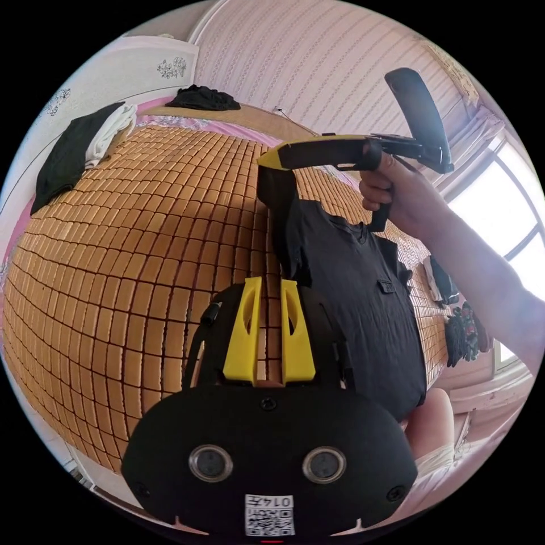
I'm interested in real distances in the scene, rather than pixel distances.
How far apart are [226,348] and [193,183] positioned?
0.307 meters

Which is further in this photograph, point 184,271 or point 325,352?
point 184,271

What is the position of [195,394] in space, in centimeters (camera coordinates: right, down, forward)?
(-2.9, 4.3, 4.6)

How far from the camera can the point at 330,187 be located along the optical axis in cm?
49.7

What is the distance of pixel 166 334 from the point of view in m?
0.145

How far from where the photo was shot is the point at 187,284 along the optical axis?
177mm

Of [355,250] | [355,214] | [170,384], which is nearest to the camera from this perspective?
[170,384]

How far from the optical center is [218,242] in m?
0.223

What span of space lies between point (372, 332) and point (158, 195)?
0.469 meters

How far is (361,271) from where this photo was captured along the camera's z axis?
1.106 ft

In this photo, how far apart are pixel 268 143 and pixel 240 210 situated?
0.457m

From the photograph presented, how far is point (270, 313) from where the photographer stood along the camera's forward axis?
20.5cm

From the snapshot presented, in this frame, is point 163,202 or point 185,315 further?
point 163,202

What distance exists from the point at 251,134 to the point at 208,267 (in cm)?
63.0

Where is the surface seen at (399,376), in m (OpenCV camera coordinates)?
(0.290, 0.224, 0.255)

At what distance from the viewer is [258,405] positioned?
4.5 centimetres

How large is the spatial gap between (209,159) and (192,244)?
0.257 metres

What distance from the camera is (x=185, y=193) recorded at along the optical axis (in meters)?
0.234

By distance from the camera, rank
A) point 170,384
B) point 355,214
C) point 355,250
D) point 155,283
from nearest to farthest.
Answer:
1. point 170,384
2. point 155,283
3. point 355,250
4. point 355,214

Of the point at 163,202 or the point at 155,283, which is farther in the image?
the point at 163,202

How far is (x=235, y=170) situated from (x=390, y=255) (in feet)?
1.679

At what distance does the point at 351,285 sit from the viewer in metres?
0.299

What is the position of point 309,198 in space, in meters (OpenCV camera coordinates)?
(0.094, -0.210, 0.387)
